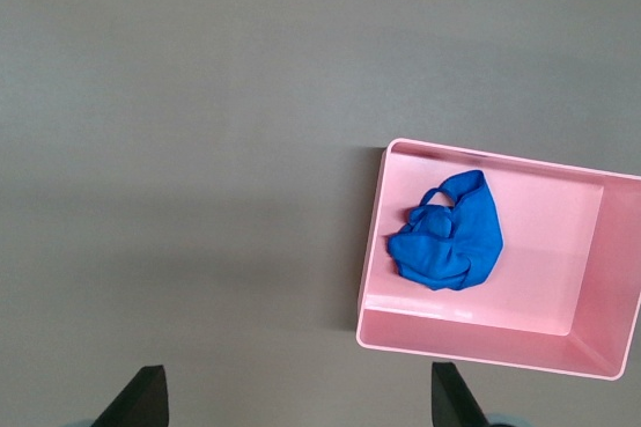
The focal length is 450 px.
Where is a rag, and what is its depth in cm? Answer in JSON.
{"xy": [452, 237], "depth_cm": 56.4}
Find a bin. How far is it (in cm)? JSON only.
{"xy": [604, 275], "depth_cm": 57.3}
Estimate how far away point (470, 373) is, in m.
0.63
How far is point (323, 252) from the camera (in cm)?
60.2
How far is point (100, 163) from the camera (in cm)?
58.1
